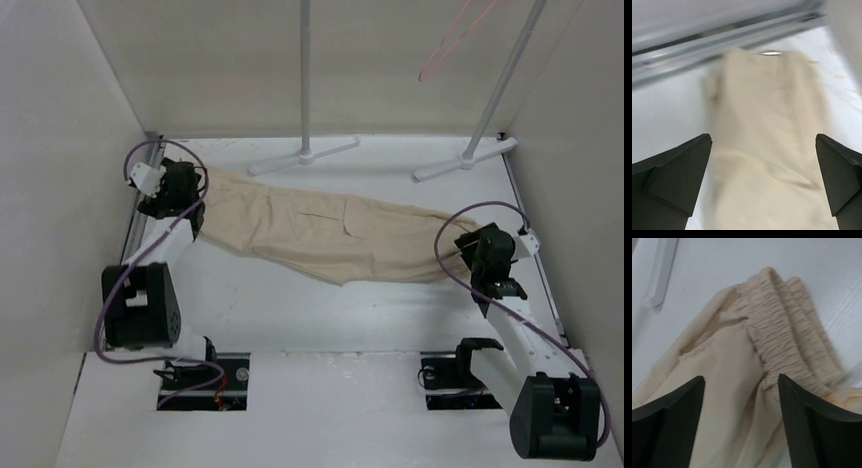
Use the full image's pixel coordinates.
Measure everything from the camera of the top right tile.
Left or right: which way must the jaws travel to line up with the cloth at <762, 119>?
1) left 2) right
1
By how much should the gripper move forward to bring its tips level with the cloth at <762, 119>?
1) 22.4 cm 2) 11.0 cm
2
